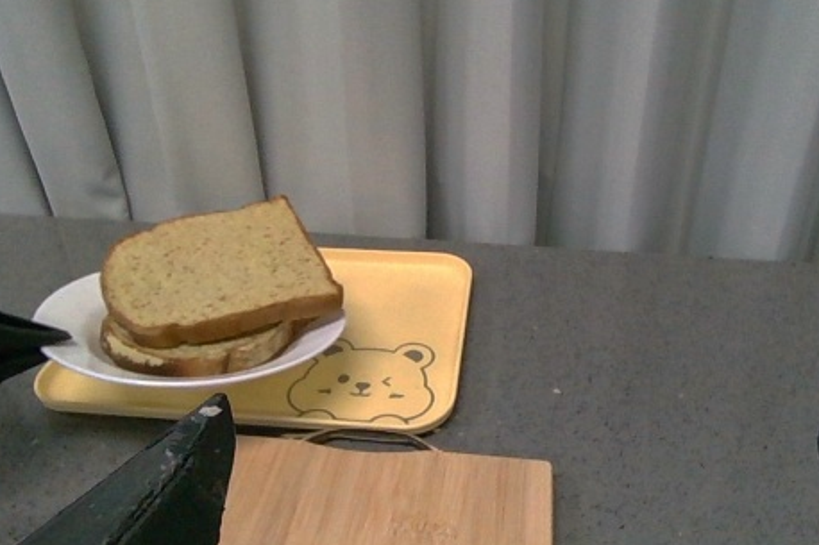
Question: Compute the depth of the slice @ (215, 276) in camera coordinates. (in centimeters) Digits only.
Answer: 48.0

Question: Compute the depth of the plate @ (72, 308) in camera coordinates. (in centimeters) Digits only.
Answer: 49.3

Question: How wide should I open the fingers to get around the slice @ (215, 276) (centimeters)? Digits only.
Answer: 14.1

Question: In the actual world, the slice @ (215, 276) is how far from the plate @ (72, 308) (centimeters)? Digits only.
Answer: 10.8

